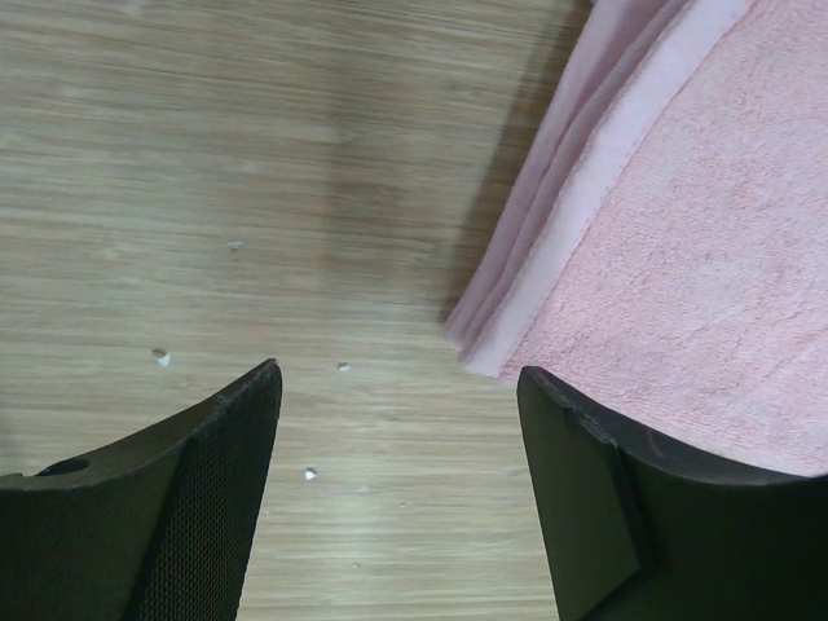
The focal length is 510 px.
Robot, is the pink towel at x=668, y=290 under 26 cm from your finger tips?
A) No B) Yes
B
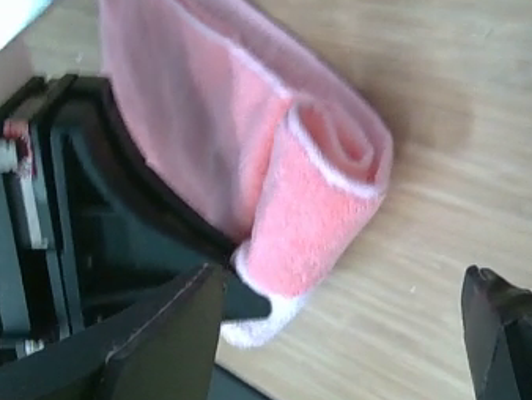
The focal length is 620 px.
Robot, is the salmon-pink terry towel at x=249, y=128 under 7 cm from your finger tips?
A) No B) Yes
A
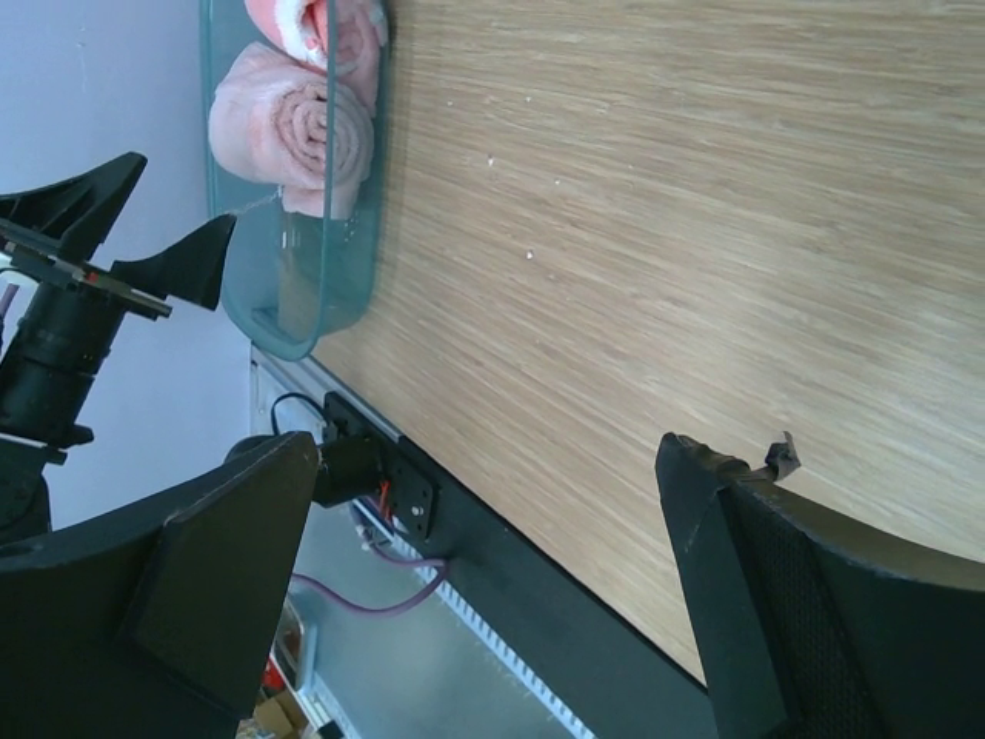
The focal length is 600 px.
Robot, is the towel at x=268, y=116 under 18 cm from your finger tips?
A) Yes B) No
B
